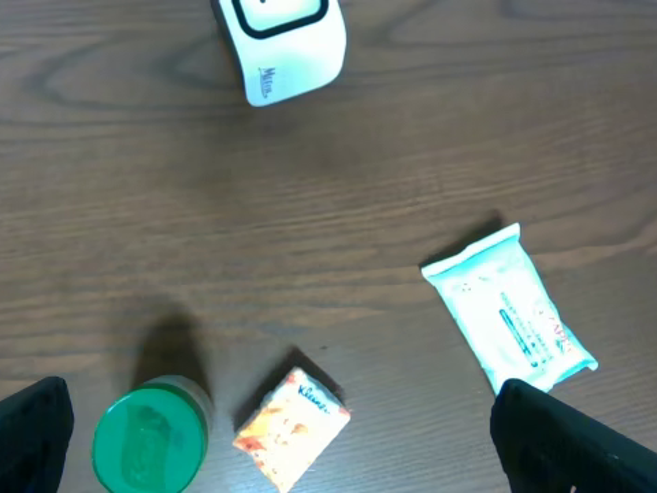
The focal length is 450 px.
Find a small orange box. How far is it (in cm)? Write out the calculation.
Location: (292, 425)
Edge pixels: (258, 466), (327, 386)
Size in pixels = sqrt((327 - 258)**2 + (466 - 386)**2) = 106 px
True size ~ 7.3 cm
Depth = focal length * true size / size in pixels = 450 * 7.3 / 106 = 31.0 cm
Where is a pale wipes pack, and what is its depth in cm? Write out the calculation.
Location: (509, 314)
Edge pixels: (468, 245), (551, 389)
Size in pixels = sqrt((551 - 468)**2 + (389 - 245)**2) = 166 px
True size ~ 12.4 cm
Depth = focal length * true size / size in pixels = 450 * 12.4 / 166 = 33.6 cm
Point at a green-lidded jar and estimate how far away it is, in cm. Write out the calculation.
Location: (151, 438)
Edge pixels: (93, 434), (208, 434)
Size in pixels = 208 - 93 = 115 px
True size ~ 6.6 cm
Depth = focal length * true size / size in pixels = 450 * 6.6 / 115 = 25.8 cm
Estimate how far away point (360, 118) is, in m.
0.40
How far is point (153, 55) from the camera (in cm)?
39.4
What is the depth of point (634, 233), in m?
0.39
